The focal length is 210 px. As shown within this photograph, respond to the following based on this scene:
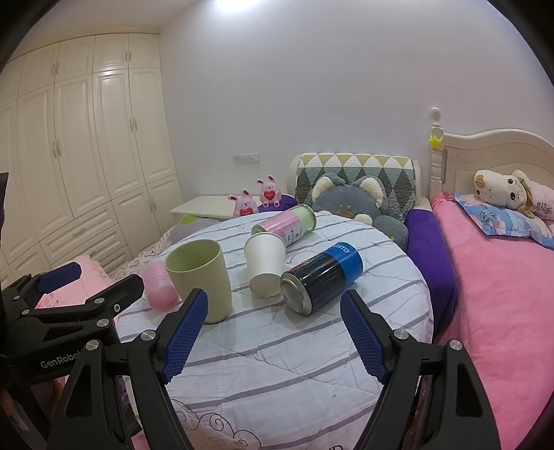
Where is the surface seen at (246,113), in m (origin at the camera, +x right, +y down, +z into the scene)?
(-0.188, -0.855, 1.298)

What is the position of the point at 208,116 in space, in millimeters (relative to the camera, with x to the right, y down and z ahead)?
(-516, -961, 1454)

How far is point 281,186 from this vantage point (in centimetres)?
143.7

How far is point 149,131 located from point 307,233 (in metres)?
1.94

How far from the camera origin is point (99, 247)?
1.37 metres

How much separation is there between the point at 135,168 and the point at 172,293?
1.81 metres

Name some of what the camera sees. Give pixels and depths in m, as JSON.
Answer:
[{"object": "blue-and-black spray can", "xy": [320, 277], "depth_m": 0.253}, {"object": "green cup", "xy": [201, 280], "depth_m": 0.232}]

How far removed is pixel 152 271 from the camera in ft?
1.00

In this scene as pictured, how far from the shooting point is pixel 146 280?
29.1 cm

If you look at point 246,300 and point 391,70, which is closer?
point 246,300

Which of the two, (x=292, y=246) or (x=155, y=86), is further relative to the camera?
(x=155, y=86)

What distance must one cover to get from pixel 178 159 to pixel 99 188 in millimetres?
832

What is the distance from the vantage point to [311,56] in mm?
897

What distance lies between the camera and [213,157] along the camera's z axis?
1.62 m

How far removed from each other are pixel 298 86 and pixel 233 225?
102.4 cm

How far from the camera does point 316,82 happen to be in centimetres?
98.0

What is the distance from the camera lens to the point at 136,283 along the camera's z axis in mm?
123
